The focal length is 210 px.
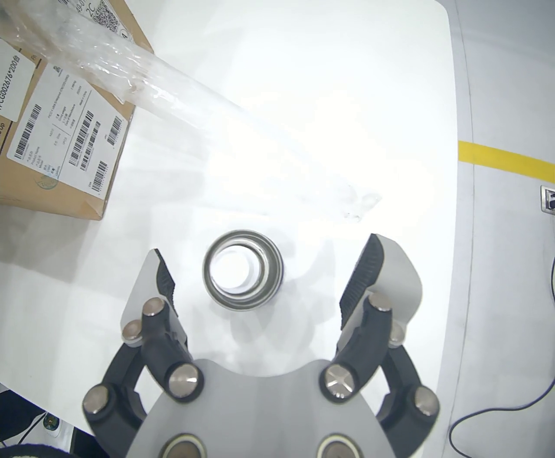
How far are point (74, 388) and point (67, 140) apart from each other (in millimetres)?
249

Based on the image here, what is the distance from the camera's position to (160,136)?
9.54 inches

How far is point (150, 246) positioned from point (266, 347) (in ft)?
0.513

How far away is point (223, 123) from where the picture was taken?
0.773 feet

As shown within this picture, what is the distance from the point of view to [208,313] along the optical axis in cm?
20.4

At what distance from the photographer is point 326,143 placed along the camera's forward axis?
218 mm

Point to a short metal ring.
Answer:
[245, 276]

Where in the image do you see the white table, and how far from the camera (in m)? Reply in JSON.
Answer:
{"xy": [302, 65], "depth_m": 0.238}

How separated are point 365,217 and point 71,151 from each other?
277mm

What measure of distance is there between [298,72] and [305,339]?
0.959 ft

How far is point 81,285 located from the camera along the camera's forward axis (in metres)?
0.223

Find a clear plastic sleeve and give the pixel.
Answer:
[243,126]

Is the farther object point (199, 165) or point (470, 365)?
point (470, 365)

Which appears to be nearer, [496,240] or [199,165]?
[199,165]

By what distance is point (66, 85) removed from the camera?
0.160m

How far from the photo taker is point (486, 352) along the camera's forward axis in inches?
27.23

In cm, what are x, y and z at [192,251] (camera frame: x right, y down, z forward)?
(-8.0, 2.1, 21.5)

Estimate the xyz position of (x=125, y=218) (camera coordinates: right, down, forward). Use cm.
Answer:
(-16.2, -1.5, 23.0)

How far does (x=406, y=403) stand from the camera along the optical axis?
6.4 centimetres
